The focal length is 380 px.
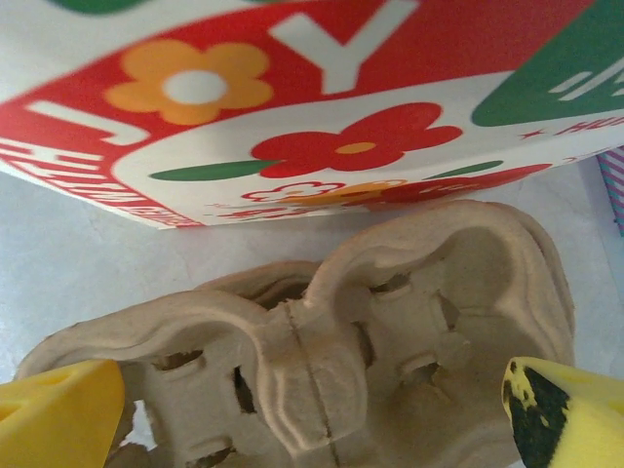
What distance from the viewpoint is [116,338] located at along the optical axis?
133 millimetres

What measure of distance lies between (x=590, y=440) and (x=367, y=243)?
0.298 feet

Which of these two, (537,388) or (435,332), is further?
(435,332)

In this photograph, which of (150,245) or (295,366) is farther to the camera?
(150,245)

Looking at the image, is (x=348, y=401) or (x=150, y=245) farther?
(x=150, y=245)

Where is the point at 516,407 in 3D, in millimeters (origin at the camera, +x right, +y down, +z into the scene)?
(49, 40, 89)

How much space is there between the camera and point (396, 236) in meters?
0.150

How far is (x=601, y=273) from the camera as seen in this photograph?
12.29 inches

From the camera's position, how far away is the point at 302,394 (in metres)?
0.137

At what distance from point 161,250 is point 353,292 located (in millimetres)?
145

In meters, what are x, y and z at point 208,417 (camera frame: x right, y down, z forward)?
(-0.045, 0.082, 0.171)

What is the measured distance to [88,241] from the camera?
25.2 cm

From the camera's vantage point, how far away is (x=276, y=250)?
271mm

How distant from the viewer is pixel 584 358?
0.304 metres

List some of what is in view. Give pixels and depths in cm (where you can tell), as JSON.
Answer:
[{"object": "carrier", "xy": [390, 331], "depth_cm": 18.5}, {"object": "bag", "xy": [292, 89]}]

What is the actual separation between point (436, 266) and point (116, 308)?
0.667ft

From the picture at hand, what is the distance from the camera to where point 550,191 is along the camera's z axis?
30.8 cm
